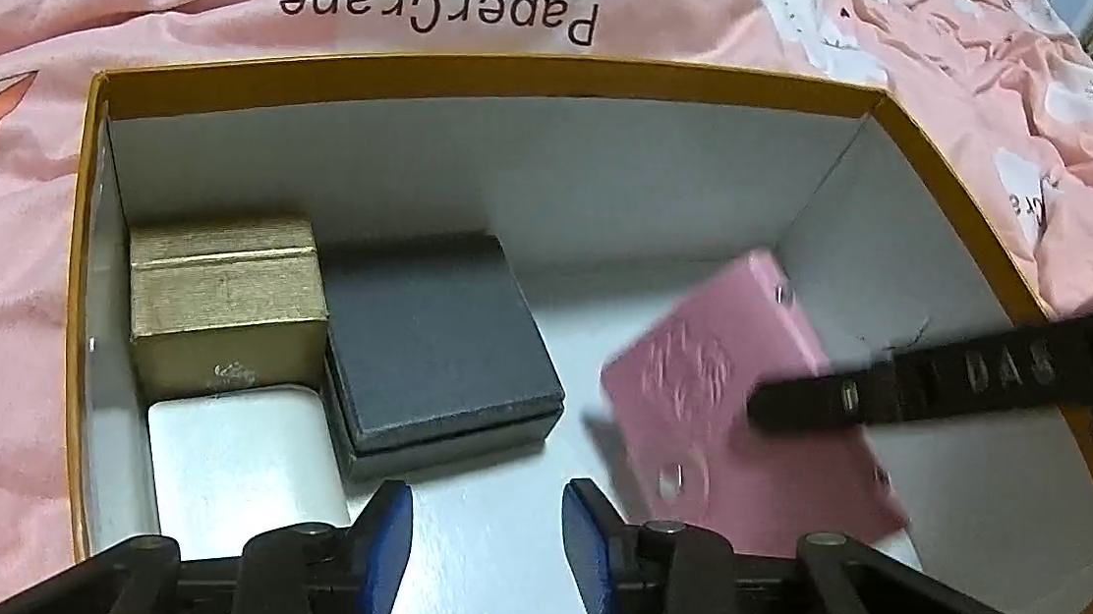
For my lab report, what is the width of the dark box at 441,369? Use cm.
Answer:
roughly 7.4 cm
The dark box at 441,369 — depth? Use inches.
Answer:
It's about 9.3 in away.
